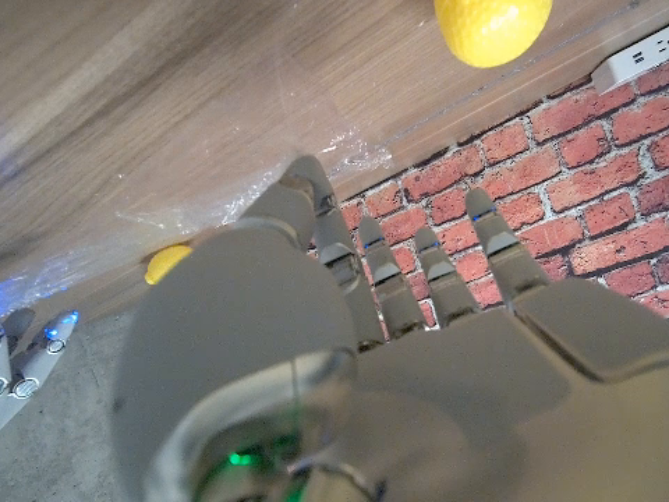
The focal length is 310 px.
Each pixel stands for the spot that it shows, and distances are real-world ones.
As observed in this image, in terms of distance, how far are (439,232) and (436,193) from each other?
83 millimetres

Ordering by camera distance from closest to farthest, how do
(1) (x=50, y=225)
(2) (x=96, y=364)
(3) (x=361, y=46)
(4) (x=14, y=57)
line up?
(4) (x=14, y=57) < (3) (x=361, y=46) < (1) (x=50, y=225) < (2) (x=96, y=364)

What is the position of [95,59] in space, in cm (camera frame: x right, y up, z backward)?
(-10.9, 8.1, -15.8)

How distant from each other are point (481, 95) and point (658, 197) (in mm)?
462

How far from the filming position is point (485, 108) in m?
0.494

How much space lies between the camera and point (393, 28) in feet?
0.712

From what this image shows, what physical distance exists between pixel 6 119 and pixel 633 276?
88.8cm

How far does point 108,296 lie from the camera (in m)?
0.698

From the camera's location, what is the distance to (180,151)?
0.263m

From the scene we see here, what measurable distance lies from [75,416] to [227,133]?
91.4cm

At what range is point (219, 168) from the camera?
0.320 meters

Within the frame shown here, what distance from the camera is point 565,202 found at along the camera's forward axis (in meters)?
0.608

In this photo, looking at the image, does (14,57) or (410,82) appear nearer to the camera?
(14,57)

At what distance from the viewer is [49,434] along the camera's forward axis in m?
0.779

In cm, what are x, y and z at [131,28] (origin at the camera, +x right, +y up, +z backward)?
(-8.8, 9.0, -15.0)

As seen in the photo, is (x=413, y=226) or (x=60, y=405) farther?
(x=60, y=405)

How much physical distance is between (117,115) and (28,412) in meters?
0.891

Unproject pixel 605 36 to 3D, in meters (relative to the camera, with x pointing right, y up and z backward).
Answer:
(0.380, 0.276, -0.402)

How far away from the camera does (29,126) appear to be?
18.2 cm

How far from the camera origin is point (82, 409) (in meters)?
0.847

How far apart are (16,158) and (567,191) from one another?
0.787m

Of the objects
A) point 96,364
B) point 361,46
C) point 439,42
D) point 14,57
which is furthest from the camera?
point 96,364
